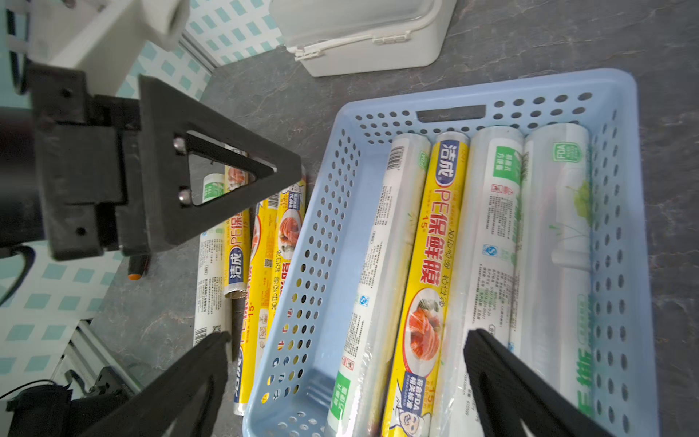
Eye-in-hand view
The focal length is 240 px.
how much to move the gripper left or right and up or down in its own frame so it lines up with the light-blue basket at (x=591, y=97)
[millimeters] right 201 millimeters / up 77 millimeters
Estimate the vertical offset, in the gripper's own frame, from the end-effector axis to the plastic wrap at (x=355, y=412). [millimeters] down 157 millimeters
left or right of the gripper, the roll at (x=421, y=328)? right
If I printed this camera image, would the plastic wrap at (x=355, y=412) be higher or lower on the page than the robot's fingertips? lower
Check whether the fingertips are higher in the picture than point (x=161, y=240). no
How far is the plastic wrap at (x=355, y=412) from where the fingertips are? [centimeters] 16.8 centimeters
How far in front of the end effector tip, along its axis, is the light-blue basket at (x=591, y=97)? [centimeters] 15.7 centimeters
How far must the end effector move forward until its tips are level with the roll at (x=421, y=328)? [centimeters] 9.5 centimeters
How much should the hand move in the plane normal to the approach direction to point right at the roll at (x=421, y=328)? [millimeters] right 69 millimeters / down 102 millimeters
